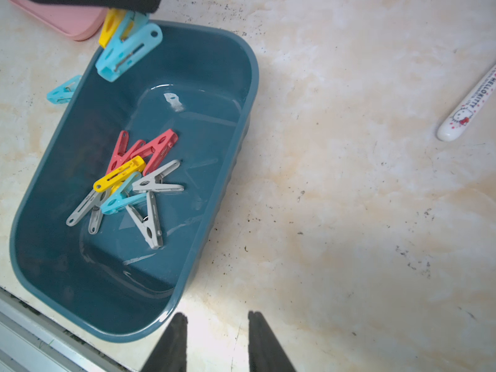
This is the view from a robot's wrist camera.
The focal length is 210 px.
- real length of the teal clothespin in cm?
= 5.9
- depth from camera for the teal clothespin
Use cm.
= 17.4
